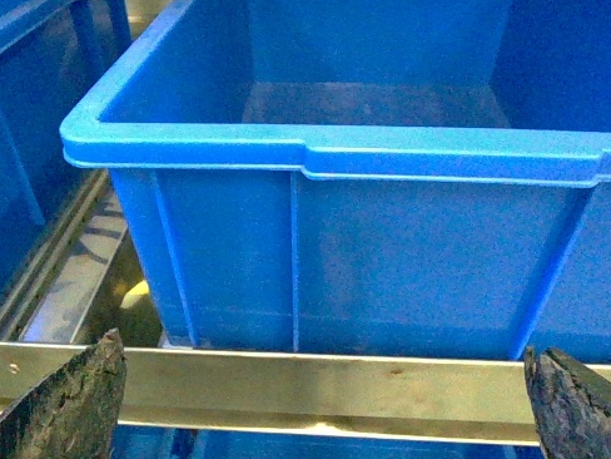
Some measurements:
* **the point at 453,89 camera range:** 66.5 cm.
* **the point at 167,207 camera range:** 25.2 cm.
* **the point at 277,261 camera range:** 27.3 cm.
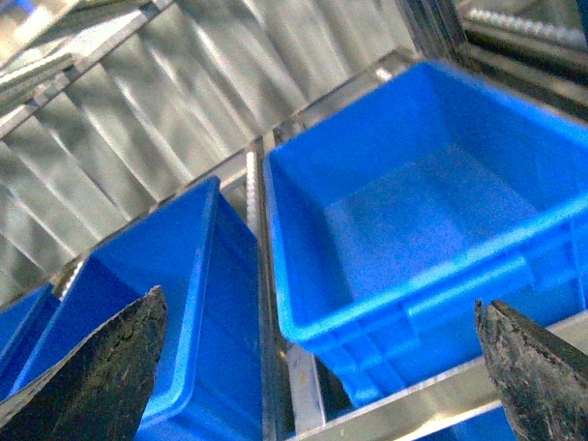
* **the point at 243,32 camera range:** 117.7 cm.
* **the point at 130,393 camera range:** 8.2 cm.
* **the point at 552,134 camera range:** 38.0 cm.
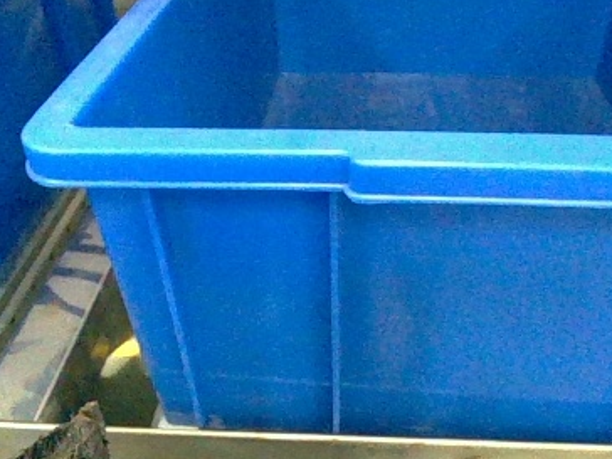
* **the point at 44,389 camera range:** 36.2 cm.
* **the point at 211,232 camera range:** 25.2 cm.
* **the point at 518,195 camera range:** 21.2 cm.
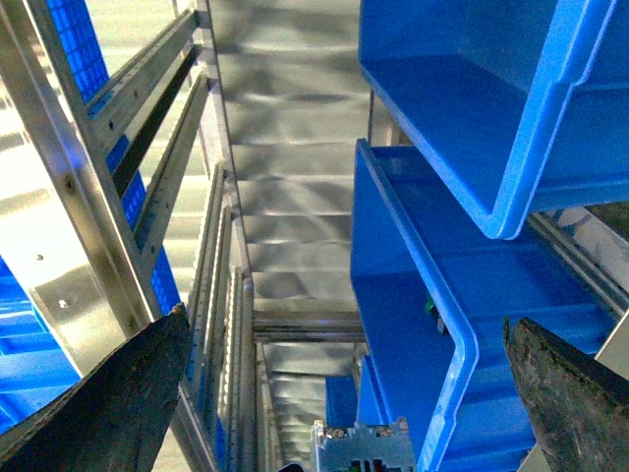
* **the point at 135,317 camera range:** 40.2 cm.
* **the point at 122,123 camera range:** 45.5 cm.
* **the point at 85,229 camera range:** 33.4 cm.
